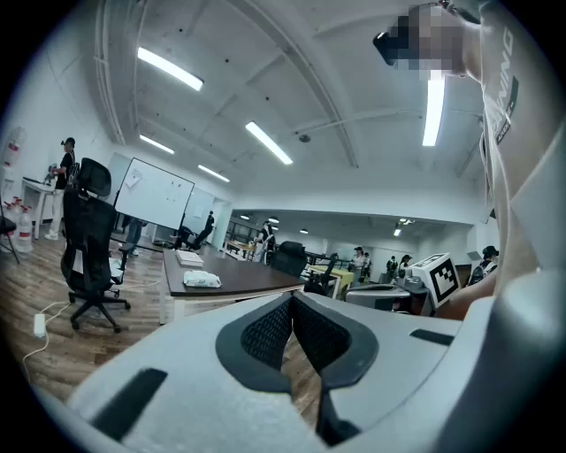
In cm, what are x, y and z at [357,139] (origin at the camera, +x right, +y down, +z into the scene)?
(147.8, -183.8, 233.3)

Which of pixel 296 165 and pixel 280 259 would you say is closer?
pixel 280 259

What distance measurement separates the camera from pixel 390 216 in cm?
243.9

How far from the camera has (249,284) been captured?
0.870 m

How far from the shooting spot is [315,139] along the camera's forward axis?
2806 millimetres

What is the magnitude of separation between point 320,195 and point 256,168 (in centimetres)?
297.1

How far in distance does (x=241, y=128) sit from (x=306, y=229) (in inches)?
179.08

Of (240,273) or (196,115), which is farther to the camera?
(196,115)

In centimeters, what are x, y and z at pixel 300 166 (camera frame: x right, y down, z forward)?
(42.1, -196.2, 415.6)

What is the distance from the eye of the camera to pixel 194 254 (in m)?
1.023

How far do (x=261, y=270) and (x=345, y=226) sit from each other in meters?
5.104

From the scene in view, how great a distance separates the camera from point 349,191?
305.2 cm

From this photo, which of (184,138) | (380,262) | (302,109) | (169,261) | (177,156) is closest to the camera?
(169,261)

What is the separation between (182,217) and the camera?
2.021 metres

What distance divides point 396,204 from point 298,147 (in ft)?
9.065

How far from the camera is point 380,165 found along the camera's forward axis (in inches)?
106.79

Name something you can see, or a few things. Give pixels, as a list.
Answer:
- white rectangular whiteboard [154, 199]

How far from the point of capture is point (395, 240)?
4886 mm
